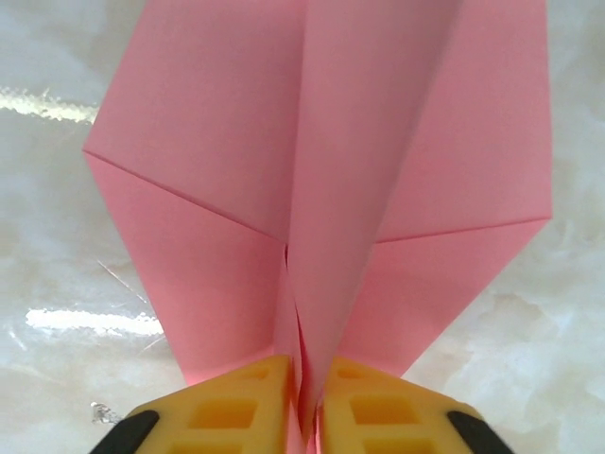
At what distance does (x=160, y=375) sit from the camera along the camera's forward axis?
0.327ft

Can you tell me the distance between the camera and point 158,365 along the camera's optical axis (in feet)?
0.32

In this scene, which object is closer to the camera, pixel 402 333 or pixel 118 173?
pixel 118 173

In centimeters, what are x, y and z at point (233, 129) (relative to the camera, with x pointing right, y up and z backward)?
(-1.5, 2.2, -8.2)

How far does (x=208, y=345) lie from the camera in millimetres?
97

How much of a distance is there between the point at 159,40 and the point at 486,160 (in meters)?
0.08

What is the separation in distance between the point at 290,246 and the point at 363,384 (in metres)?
0.04

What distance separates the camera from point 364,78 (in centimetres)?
7.8

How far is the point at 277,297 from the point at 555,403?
0.10 m

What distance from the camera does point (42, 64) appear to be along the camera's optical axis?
7.5 cm

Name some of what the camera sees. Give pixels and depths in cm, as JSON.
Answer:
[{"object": "paper plane", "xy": [321, 169], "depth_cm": 8.0}]

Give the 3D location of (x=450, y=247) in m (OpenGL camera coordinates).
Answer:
(0.039, -0.004, -0.099)

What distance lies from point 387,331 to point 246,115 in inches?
2.68

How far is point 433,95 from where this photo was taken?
0.286ft

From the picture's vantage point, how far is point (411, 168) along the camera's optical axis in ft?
0.30

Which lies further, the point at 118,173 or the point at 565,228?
the point at 565,228

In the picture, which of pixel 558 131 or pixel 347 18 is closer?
pixel 347 18

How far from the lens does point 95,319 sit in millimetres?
92
